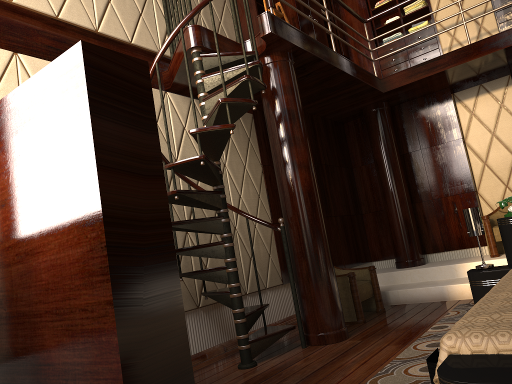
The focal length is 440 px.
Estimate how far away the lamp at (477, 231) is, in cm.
284.1
